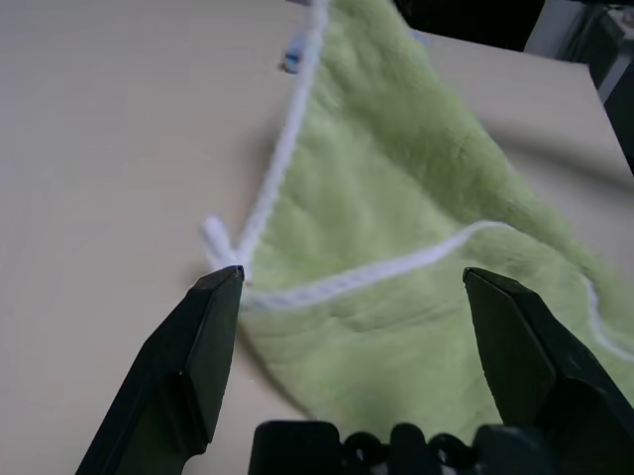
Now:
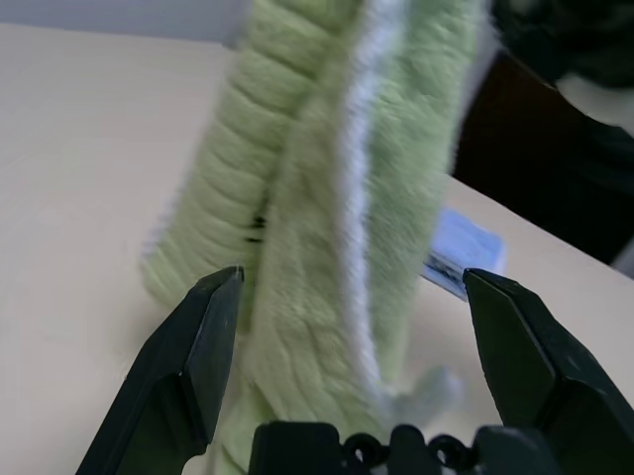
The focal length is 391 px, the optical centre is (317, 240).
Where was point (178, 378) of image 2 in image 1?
on the gripper
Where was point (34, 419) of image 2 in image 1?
[88, 243]
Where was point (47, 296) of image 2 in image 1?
[37, 173]
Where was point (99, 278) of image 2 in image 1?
[78, 151]
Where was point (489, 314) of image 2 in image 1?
on the gripper
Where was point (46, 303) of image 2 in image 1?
[40, 177]
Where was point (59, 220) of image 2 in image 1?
[6, 122]
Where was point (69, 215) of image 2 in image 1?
[13, 117]
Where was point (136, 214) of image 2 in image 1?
[80, 102]
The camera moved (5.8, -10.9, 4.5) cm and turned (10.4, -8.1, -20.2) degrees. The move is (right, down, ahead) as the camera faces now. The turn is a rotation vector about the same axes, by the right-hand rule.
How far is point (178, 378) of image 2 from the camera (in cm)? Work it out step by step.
Same point in image 1: it moves with the camera, so can't triangulate
Estimated depth ≈ 7.2 cm
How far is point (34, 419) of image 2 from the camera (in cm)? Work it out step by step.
Same point in image 1: (88, 243)
Lens distortion: small
Without the rotation = (88, 243) rotated by (-10.4, 8.1, 20.2) degrees = (156, 245)
Shift in y = 245 − 419 = -174 px
Pixels from centre = 245 − 240 = 5 px
Depth = (focal length × move down − pixels from centre × move ahead) / shift = (391 × (-10.9) − 5 × 4.5) / (-174) = (-4261.9 − 22.5) / (-174) = -4284.4 / (-174) = 24.6 cm
